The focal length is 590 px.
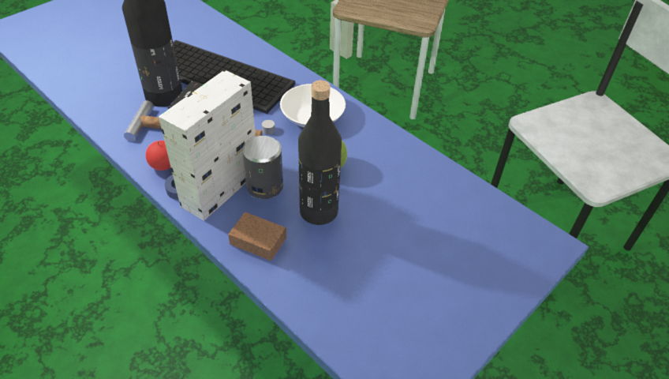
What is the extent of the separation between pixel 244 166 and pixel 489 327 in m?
0.532

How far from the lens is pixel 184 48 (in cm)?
149.9

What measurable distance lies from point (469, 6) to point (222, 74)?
106.04 inches

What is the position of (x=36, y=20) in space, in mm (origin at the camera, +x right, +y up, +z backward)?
(-809, 459, -1595)

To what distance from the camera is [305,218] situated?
1131 mm

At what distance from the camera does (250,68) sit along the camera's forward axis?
144.4cm

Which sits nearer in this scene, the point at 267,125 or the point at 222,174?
the point at 222,174

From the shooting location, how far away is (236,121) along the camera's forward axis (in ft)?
3.525

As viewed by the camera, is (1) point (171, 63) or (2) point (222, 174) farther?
(1) point (171, 63)

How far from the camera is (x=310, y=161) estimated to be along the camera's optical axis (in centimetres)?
101.2

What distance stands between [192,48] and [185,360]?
0.979 m

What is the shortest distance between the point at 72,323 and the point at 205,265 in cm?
46.8

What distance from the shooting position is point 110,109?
53.07 inches

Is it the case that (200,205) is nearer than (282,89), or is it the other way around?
(200,205)

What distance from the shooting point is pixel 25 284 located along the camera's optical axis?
2040mm

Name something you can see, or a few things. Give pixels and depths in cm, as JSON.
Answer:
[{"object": "can", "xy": [263, 166], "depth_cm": 110.1}]

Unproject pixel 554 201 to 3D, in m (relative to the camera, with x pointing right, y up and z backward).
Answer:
(0.891, -0.050, -2.382)

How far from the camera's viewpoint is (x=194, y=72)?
142.6 centimetres
